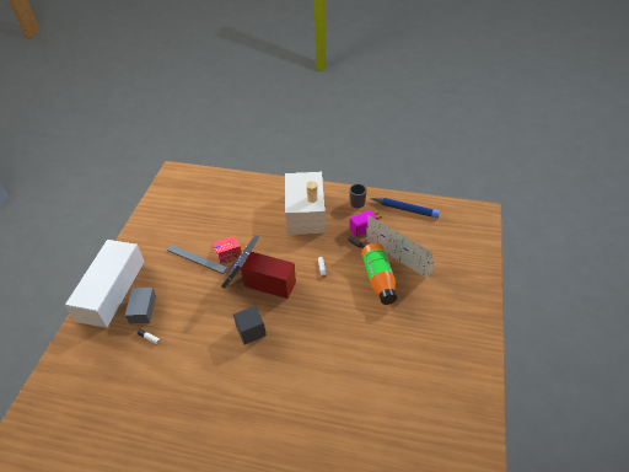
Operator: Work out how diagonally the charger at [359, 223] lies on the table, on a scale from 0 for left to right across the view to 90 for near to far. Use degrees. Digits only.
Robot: 28
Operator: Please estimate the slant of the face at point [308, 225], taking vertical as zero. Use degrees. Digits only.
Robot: 0
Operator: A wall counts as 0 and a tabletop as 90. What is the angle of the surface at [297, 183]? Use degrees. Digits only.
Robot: 90
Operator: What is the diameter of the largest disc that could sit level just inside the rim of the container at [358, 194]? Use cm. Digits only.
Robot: 3
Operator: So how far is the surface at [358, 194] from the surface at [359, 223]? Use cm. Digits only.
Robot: 8
